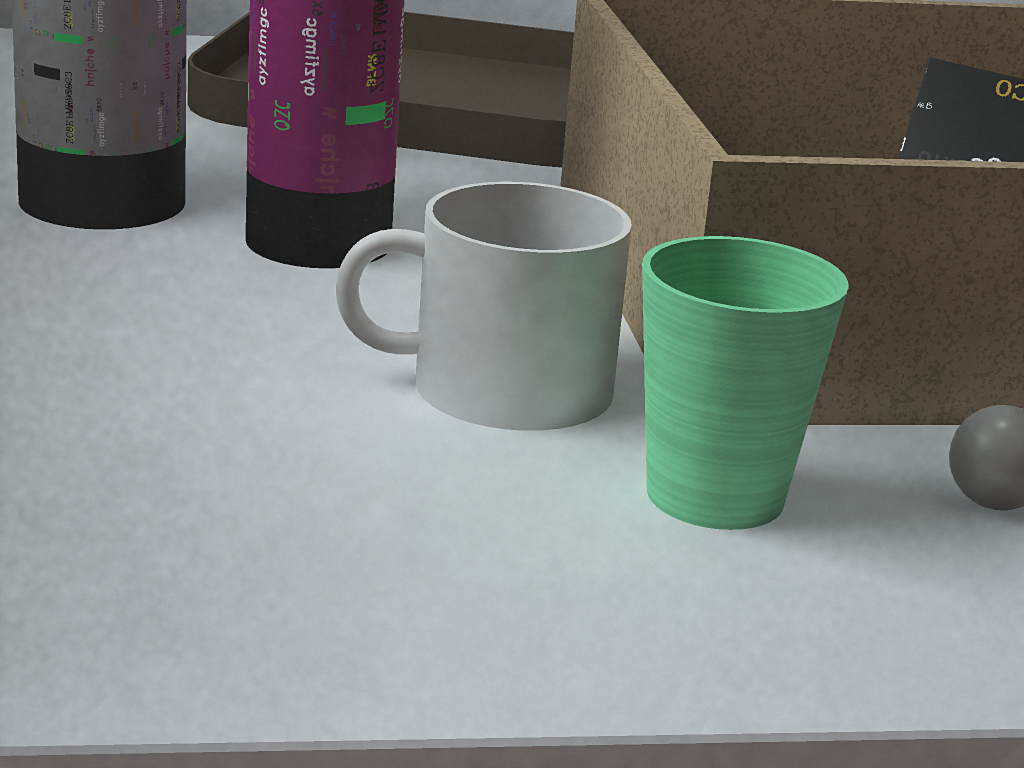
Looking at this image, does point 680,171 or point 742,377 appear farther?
point 680,171

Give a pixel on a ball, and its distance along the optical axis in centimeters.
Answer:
(990,457), 76.9 centimeters

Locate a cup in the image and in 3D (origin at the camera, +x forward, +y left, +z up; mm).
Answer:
(732, 373), at (723, -82, 4)

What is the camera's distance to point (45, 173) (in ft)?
3.278

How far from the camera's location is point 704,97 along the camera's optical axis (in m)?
1.092

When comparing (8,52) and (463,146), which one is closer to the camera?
(463,146)

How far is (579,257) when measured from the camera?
2.624ft

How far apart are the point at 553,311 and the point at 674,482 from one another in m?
0.096

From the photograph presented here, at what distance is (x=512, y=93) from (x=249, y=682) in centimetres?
71.2

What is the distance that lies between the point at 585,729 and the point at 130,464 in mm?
240

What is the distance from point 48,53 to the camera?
971 mm

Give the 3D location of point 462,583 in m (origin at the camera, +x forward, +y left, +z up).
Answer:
(0.707, 0.018, -0.073)

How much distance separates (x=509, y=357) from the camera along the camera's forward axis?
32.00 inches

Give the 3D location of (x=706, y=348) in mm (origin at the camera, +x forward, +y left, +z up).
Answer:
(721, -72, 13)

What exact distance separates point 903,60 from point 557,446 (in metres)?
0.408

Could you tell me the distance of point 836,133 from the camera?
1113 millimetres

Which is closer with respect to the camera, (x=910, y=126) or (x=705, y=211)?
(x=705, y=211)

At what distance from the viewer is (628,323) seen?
0.942 metres

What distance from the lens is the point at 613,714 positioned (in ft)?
2.092
